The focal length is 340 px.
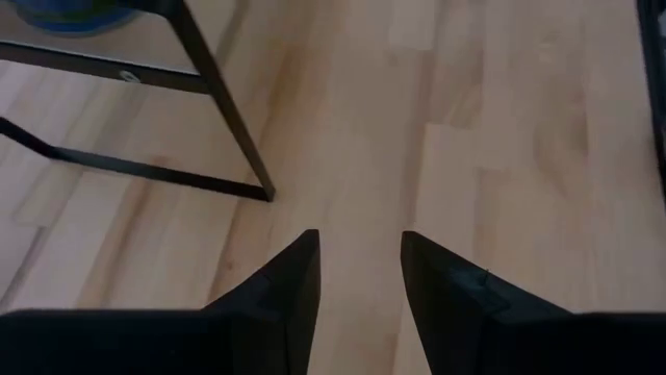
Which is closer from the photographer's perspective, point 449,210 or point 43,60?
point 43,60

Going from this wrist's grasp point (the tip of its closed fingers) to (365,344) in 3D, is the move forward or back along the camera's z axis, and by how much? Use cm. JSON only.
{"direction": "forward", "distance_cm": 12.2}

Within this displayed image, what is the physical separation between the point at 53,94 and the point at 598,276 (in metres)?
0.482

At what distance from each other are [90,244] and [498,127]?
1.137ft

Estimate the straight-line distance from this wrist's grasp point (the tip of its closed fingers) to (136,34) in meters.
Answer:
0.130

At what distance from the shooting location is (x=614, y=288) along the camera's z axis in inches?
9.66

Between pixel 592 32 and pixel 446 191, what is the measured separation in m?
0.237

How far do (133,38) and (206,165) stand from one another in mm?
148

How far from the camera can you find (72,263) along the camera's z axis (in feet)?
0.820

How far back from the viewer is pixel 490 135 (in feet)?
0.951

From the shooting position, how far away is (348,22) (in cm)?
33.5

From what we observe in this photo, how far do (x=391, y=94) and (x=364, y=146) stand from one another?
5.9 centimetres

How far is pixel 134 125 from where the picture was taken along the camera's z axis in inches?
11.52

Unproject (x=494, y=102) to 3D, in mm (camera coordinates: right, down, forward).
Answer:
(144, -79, 302)

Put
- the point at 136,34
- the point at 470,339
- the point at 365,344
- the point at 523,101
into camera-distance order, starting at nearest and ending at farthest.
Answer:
the point at 470,339
the point at 136,34
the point at 365,344
the point at 523,101

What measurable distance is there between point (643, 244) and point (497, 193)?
114 mm

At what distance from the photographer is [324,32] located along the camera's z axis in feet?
1.084

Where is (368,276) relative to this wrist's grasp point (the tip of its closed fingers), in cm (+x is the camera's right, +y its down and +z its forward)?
(1.4, 4.4, 13.8)

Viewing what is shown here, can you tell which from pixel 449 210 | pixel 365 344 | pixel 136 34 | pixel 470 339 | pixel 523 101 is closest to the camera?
pixel 470 339

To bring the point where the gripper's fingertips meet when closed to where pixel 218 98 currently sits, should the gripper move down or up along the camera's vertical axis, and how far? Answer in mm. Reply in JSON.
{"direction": "up", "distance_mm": 59}

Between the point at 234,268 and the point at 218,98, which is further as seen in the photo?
the point at 234,268

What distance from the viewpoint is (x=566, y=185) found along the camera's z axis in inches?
10.78

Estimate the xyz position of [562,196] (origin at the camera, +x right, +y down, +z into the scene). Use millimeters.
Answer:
(184, 5, 271)

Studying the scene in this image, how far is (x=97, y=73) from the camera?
14.3cm

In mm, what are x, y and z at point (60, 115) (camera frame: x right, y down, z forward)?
(-245, -67, 297)

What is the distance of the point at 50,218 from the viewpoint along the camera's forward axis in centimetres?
26.3

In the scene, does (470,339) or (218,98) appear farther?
(218,98)
